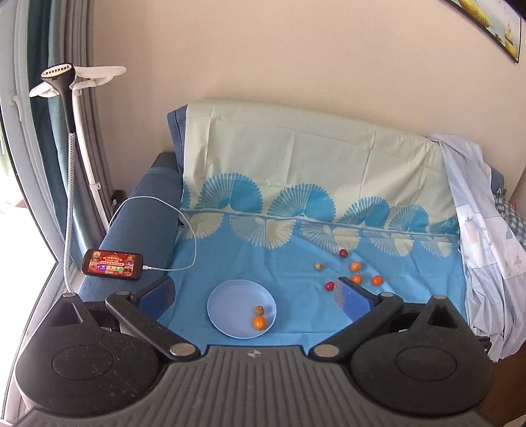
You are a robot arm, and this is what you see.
[request] Width of the pale blue plate please. [meters]
[reply] 0.192
[request] Could you estimate how far the small green-brown fruit is from the camera? [meters]
[reply] 0.647
[request] the phone vs the garment steamer stand, which is further away
[reply] garment steamer stand
